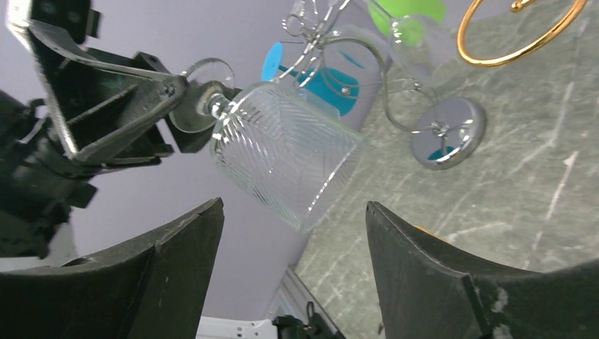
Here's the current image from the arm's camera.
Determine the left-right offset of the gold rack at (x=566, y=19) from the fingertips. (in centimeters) Probably 11.0 centimeters right.
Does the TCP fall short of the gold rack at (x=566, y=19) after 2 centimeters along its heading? Yep.
